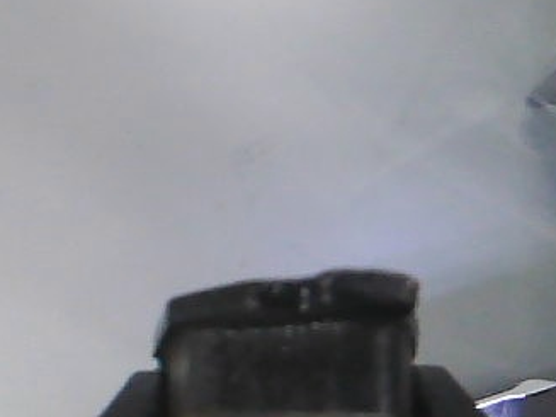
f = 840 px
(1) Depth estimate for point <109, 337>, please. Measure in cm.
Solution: 103.6 cm
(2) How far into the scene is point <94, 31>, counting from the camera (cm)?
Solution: 109.2 cm
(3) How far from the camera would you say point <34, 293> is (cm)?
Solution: 103.7 cm
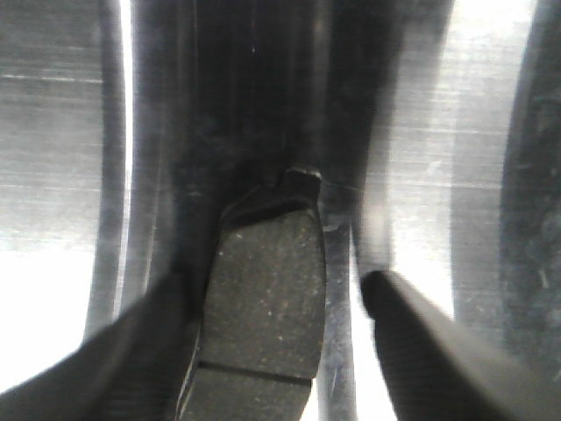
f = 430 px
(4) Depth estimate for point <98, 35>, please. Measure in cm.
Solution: 11.2 cm
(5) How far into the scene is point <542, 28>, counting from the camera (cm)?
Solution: 11.4 cm
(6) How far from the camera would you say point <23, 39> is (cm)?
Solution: 11.2 cm
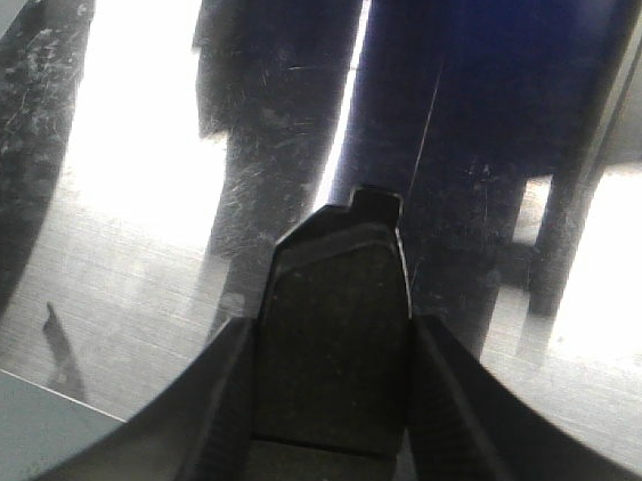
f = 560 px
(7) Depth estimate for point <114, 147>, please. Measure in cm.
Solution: 37.7 cm
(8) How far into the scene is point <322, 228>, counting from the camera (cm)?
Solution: 12.0 cm
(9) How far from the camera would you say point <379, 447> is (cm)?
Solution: 12.1 cm
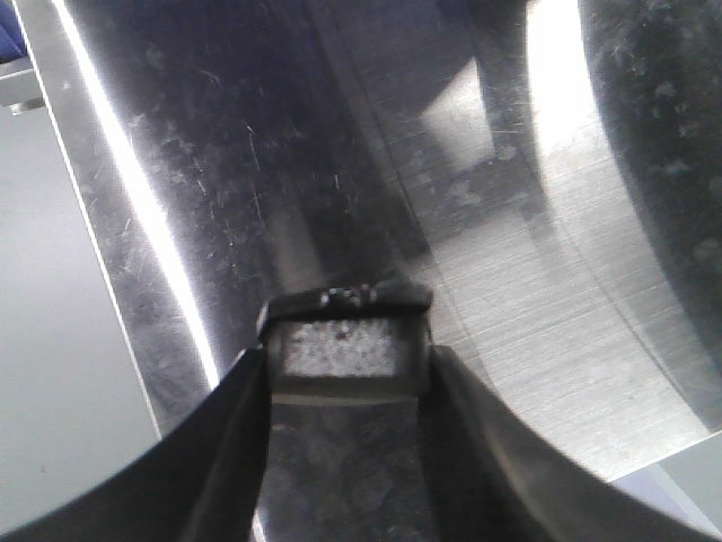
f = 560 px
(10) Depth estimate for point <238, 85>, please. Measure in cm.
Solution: 30.3 cm
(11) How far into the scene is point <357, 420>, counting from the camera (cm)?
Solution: 28.5 cm
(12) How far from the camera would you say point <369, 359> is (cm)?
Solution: 10.4 cm
